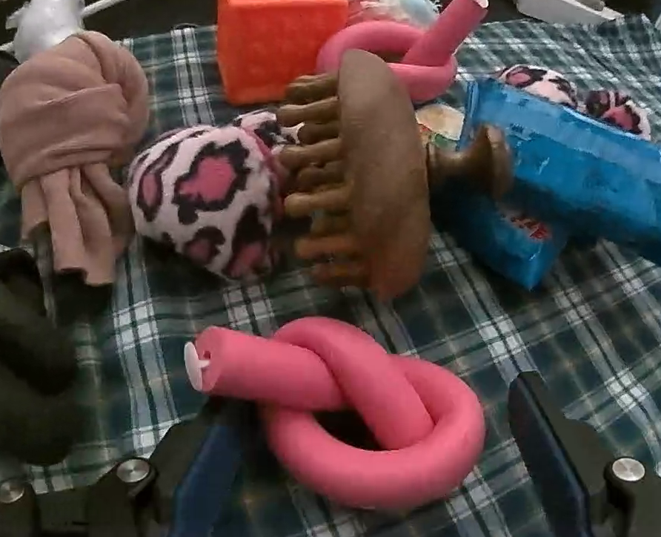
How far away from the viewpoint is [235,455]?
3.85 inches

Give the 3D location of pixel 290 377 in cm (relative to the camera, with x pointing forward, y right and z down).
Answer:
(9.9, -0.9, 2.4)

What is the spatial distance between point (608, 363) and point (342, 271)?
109 millimetres

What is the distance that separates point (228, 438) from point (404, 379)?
43 mm

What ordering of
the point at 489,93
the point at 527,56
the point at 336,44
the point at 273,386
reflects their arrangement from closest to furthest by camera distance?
the point at 273,386 → the point at 489,93 → the point at 336,44 → the point at 527,56

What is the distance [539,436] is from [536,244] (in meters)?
0.077

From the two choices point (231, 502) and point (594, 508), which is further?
point (231, 502)

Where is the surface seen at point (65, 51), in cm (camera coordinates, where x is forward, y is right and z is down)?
(11.9, -8.9, -6.9)

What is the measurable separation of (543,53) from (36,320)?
0.343m

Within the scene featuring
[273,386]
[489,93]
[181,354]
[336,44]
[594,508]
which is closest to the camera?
[594,508]

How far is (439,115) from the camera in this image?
184 millimetres

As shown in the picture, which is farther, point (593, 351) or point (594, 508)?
point (593, 351)

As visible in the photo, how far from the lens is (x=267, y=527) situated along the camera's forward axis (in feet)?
0.341

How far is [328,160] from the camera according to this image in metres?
0.105

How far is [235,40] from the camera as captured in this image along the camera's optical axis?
17.4cm

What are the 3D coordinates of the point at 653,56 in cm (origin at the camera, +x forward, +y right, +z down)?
(31.8, 30.1, -20.3)

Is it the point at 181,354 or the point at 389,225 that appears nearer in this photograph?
the point at 389,225

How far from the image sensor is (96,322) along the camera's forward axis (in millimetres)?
130

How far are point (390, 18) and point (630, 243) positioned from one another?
0.470ft

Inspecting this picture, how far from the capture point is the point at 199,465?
80 millimetres

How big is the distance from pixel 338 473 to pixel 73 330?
93 mm

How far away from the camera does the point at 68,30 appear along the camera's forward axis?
18.5cm

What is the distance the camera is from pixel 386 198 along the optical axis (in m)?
0.101
